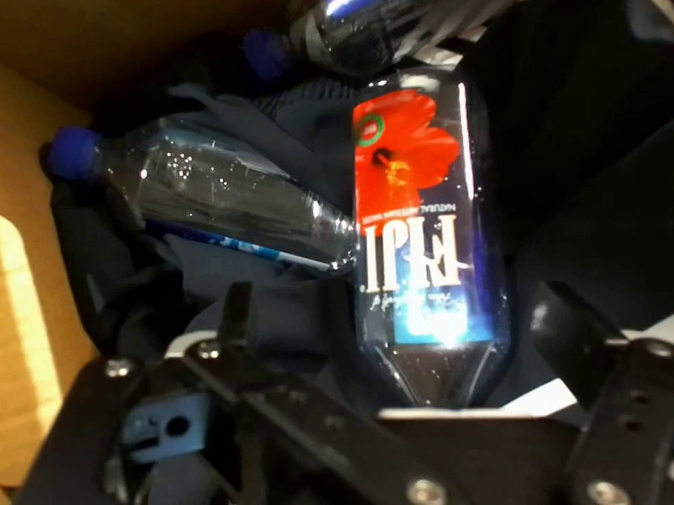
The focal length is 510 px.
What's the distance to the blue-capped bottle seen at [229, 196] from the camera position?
I'd say 28.0 centimeters.
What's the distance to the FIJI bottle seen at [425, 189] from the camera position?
I'd say 21.9 centimeters.
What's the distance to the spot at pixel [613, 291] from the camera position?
I'd say 21.8 centimeters.
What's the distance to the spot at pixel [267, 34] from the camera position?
I'd say 28.6 centimeters.
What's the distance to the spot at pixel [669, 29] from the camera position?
I'd say 19.8 centimeters.
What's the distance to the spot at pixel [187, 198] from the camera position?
I'd say 27.6 centimeters.
